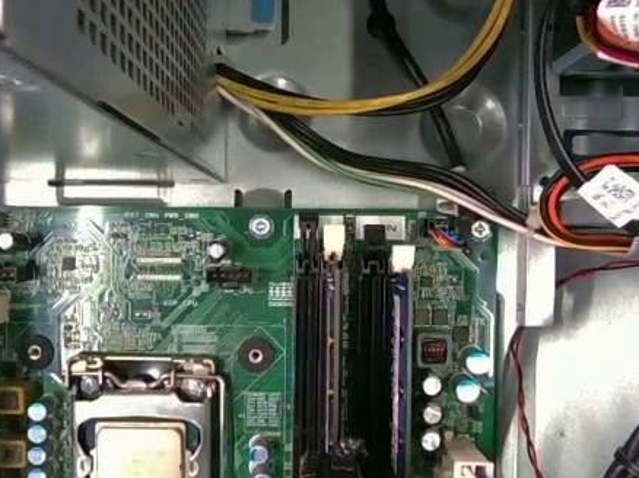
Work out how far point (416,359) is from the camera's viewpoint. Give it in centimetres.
It's about 18.7 centimetres away.

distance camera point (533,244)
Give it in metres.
Maybe 0.199 metres.

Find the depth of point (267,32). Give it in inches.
The depth is 8.0 inches.

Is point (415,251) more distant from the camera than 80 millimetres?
Yep

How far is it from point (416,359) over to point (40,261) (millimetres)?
Best guess: 129 millimetres.

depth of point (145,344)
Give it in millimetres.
Close to 191 millimetres.

